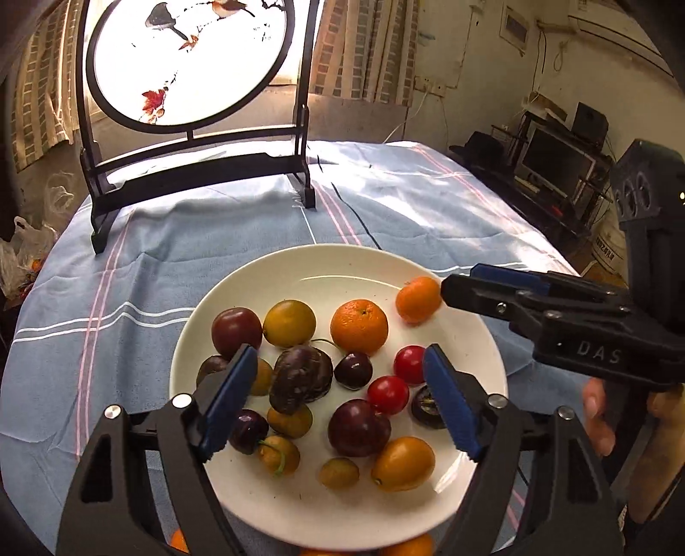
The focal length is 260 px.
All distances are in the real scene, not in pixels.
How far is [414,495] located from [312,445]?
0.081 m

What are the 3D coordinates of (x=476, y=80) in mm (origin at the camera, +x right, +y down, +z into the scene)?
(732, -1074, 959)

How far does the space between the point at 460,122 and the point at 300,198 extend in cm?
125.8

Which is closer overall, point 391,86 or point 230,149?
point 230,149

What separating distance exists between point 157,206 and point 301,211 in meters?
0.238

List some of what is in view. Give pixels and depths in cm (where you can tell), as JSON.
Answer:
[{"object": "white plate", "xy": [350, 265], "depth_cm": 26.1}, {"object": "dark brown fruit", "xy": [299, 378]}, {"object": "black stand", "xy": [194, 175], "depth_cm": 33.5}, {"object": "orange", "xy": [418, 300], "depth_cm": 21.1}]

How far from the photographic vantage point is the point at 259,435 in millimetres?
137

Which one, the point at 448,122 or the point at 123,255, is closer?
the point at 123,255

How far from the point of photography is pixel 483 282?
123mm

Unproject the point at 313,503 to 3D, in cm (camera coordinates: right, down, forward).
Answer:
(-1.7, 14.3, 12.4)

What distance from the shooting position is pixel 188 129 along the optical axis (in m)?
0.286

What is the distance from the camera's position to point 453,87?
3.242 ft

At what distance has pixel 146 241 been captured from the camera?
0.879 feet

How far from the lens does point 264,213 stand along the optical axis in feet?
1.195

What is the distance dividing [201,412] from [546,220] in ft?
3.803

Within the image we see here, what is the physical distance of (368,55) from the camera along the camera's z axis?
0.695 metres

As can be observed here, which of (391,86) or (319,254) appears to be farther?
(391,86)

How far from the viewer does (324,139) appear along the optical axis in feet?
3.428
